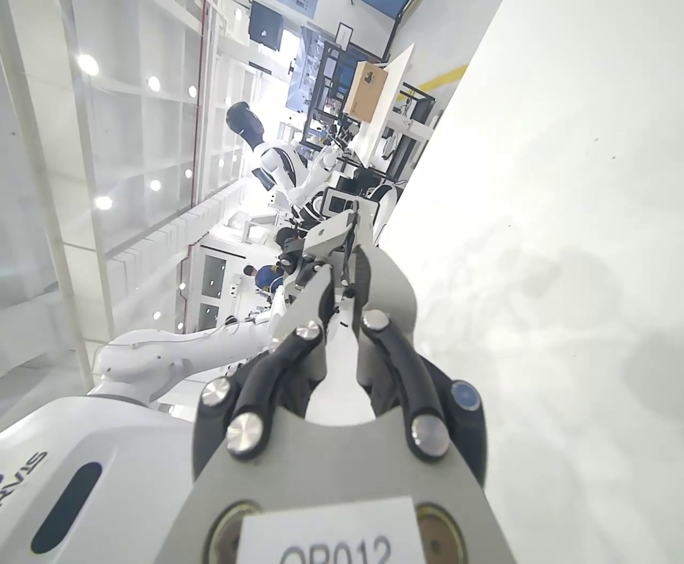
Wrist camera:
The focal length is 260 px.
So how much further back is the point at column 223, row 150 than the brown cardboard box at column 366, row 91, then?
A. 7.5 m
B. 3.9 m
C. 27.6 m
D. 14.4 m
B
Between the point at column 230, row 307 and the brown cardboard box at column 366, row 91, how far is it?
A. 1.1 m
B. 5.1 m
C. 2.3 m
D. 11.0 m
B
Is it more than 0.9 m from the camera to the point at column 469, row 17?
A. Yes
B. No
A
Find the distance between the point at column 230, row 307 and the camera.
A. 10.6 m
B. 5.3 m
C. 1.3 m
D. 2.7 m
B
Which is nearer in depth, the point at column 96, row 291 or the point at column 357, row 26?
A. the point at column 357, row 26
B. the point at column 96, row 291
A
